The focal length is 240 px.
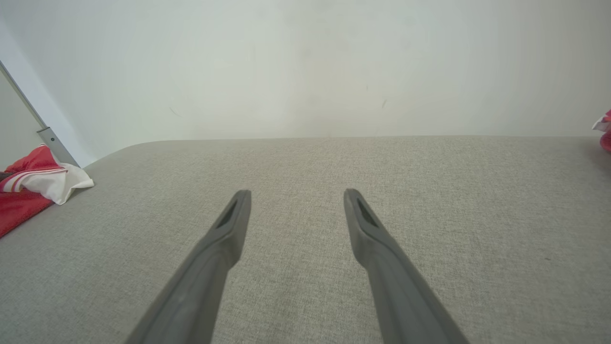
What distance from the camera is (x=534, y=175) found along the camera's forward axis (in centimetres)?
19.9

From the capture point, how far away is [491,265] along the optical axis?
0.138 metres

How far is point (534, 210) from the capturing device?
0.166 metres

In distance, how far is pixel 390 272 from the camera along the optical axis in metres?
0.070

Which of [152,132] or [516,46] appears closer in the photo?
[516,46]

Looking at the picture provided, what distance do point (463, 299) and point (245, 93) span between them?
520mm

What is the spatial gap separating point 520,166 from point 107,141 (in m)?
1.084

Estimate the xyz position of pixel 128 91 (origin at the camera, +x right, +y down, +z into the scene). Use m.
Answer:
(-0.502, -0.222, 0.647)

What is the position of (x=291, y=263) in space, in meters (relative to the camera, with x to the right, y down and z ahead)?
(-0.010, 0.065, 0.163)

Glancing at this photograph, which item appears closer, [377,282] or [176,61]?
[377,282]

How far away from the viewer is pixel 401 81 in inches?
16.23

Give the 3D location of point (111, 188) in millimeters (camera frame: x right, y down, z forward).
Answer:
(-265, 26, 311)

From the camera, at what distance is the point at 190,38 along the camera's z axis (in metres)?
0.502

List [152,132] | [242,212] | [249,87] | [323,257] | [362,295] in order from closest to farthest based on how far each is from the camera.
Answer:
[242,212] → [362,295] → [323,257] → [249,87] → [152,132]

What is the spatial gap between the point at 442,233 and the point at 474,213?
0.034 m

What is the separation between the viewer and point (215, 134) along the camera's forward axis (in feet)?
2.038

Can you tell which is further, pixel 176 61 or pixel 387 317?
pixel 176 61

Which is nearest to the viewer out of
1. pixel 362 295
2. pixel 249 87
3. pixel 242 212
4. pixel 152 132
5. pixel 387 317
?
pixel 387 317

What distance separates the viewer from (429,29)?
360 millimetres

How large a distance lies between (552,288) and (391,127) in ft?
1.221

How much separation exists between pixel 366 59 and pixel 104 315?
18.23 inches

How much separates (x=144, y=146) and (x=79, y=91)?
19.67 inches

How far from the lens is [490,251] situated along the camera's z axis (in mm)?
146
